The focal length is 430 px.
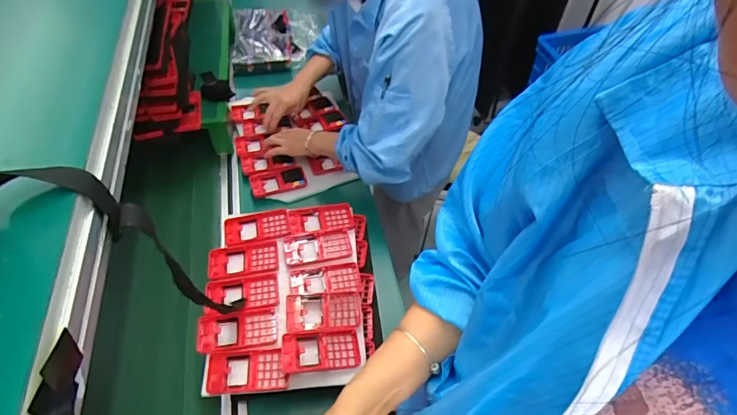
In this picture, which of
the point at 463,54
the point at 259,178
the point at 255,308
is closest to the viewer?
the point at 255,308

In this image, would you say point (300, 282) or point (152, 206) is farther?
point (152, 206)

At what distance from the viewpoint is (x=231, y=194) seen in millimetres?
1076

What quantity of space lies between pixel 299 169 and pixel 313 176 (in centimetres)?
5.7

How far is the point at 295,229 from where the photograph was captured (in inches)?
33.22

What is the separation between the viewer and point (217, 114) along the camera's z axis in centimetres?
106.1

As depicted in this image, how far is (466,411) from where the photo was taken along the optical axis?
0.351 m

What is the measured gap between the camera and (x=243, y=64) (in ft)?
4.431

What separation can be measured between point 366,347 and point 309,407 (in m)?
0.138

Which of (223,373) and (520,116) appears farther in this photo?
(223,373)

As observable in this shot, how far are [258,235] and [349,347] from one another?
283mm

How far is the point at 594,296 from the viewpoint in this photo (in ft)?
0.828

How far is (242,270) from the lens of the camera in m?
0.794

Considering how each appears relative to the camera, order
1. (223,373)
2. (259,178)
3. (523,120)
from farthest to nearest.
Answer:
(259,178) → (223,373) → (523,120)

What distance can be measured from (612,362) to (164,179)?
977 millimetres

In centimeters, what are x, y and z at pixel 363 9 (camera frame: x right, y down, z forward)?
(-1.0, -38.6, 84.4)

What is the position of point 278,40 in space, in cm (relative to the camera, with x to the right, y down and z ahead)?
(-29.6, -54.9, 142.7)

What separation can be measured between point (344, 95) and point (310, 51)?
0.547 ft

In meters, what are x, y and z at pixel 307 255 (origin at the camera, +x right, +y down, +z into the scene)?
(-0.113, 0.089, 0.811)

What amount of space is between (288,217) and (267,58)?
0.727m

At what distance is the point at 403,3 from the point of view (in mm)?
764

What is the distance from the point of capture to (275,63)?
1387 mm

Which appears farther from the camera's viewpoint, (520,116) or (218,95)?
(218,95)
